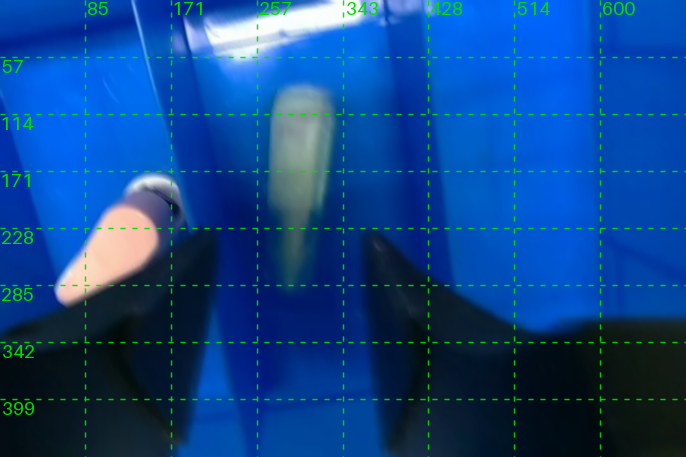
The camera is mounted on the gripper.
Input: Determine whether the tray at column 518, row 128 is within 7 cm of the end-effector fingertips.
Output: No.
